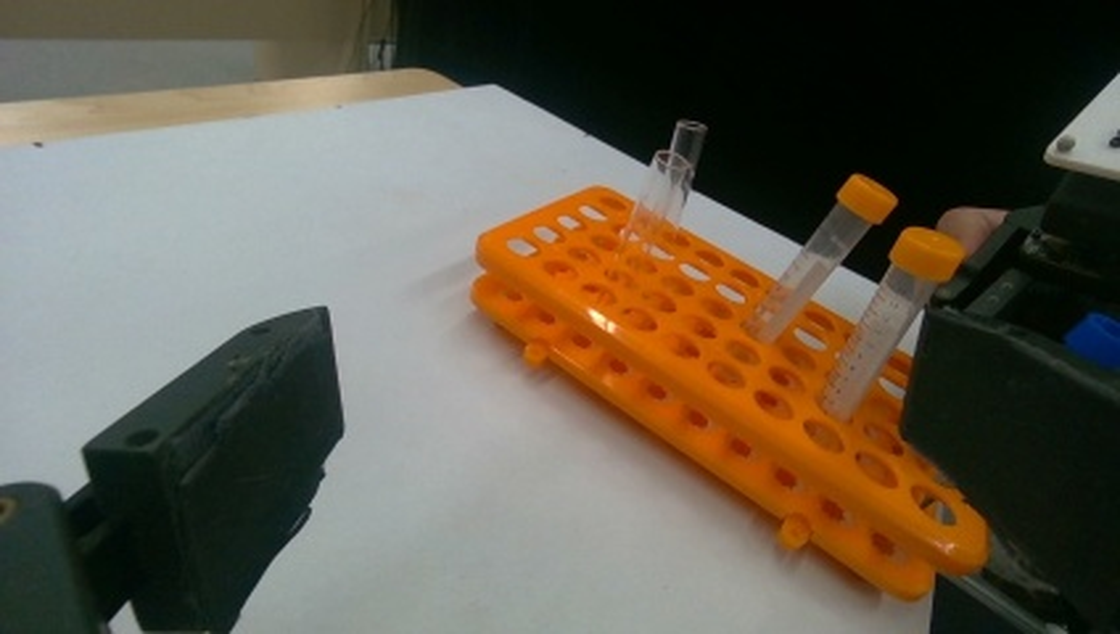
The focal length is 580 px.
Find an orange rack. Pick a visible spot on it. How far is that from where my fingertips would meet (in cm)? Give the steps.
Where the fingertips would meet: pixel (610, 327), depth ≈ 11.2 cm
Orange rack: pixel (651, 342), depth ≈ 25.0 cm
Ahead = object depth - fingertip depth = 25.0 - 11.2 = 13.8 cm
Right of the fingertips ≈ 3.0 cm
Down from the fingertips ≈ 0.9 cm
Straight-line distance = √(ahead² + right² + down²) = √(13.8² + 3.0² + 0.9²) = 14.2 cm
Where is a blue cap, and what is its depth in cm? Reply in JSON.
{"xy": [1094, 336], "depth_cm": 22.2}
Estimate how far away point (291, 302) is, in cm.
28.0
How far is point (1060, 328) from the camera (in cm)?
24.8
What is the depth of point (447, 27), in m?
1.396
